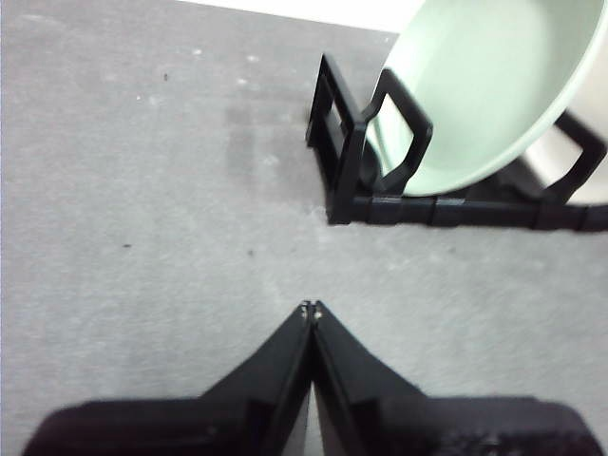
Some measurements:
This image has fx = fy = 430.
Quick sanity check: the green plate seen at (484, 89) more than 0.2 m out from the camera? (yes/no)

Yes.

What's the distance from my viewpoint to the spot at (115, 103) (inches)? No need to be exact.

15 in.

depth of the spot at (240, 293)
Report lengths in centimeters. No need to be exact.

24 cm.

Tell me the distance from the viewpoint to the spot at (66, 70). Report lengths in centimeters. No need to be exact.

40 cm.

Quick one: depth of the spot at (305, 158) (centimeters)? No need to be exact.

37 cm.

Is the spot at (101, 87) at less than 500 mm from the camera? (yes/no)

Yes.

